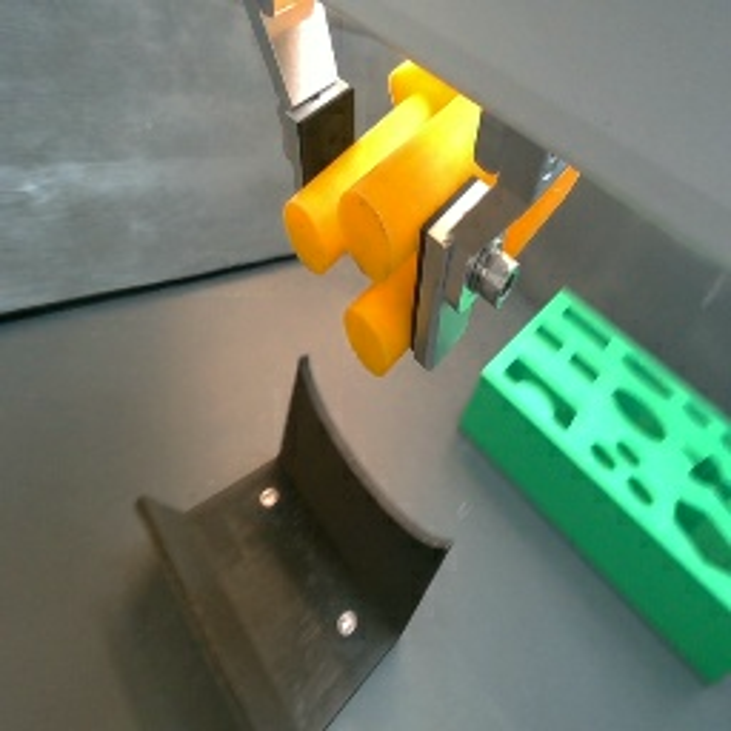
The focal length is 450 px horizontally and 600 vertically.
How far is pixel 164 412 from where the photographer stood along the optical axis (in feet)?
1.016

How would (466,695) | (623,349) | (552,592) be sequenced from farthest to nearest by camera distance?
(623,349) > (552,592) > (466,695)

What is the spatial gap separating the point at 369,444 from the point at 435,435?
0.213 feet

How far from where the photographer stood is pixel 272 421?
337mm

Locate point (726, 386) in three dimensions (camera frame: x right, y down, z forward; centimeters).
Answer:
(40.1, 1.8, 47.9)

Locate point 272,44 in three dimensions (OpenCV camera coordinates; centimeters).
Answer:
(-2.5, -7.1, 13.0)

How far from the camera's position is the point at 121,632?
222 mm

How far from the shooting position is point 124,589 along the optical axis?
23.4 centimetres

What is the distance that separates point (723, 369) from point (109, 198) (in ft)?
2.031

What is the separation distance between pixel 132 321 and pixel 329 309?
0.179 meters

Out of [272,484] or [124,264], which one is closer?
[272,484]

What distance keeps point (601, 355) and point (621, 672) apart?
0.243 metres

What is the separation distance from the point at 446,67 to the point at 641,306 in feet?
1.782

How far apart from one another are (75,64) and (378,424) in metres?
0.324

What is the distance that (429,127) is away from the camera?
0.120 m

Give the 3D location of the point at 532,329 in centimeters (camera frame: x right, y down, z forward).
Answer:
(17.6, -2.7, 44.7)

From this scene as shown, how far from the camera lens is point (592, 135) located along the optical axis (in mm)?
62

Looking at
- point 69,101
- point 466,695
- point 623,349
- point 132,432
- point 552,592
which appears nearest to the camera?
point 466,695

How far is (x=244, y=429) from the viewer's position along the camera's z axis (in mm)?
323

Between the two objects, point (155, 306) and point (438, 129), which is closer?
point (438, 129)

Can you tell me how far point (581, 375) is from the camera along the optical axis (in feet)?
1.396

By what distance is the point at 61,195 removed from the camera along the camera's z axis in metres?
0.335
